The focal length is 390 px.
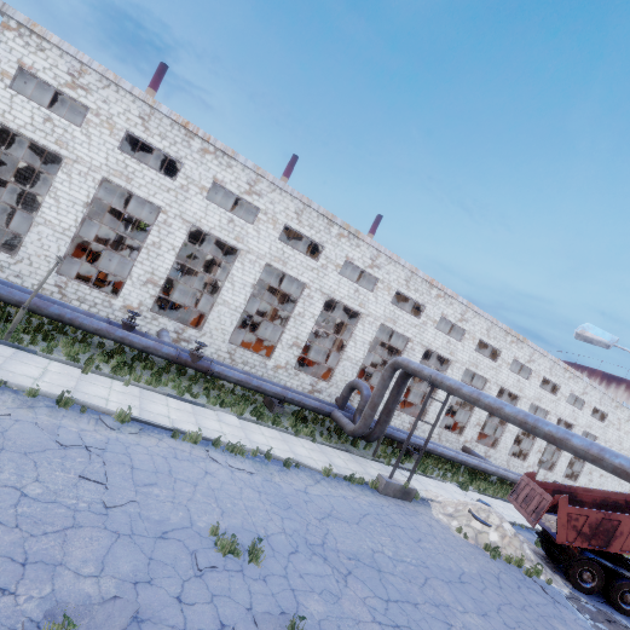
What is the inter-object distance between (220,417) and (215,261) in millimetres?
54520

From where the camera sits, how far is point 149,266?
20.0 m

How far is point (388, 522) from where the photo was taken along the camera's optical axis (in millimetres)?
13102

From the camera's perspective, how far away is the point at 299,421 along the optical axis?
19394 mm

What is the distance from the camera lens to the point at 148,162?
32.6 meters

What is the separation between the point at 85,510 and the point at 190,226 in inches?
619

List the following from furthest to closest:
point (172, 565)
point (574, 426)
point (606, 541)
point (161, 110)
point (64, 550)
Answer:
point (574, 426) → point (161, 110) → point (606, 541) → point (172, 565) → point (64, 550)

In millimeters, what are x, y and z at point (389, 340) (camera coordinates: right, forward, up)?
(9341, 48035, -3135)

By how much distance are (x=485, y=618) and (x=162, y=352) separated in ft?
46.9

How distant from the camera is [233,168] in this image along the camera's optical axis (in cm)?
2078

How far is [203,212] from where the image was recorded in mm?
20569

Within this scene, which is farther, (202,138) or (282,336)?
(282,336)

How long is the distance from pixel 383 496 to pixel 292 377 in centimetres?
1041

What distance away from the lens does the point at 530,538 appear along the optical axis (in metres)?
19.0

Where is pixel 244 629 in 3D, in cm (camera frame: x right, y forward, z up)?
(-114, 634, -512)

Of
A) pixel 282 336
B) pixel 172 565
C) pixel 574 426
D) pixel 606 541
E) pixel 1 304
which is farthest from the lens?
pixel 574 426

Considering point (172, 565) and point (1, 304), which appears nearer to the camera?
point (172, 565)

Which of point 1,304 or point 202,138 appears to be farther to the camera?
point 202,138

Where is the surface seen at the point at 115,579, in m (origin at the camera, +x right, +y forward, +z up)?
(-3.16, 6.18, -4.19)

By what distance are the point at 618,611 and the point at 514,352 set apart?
19.8 metres

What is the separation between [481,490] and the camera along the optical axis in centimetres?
2449

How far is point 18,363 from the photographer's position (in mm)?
11911

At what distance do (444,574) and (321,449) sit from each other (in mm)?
7217
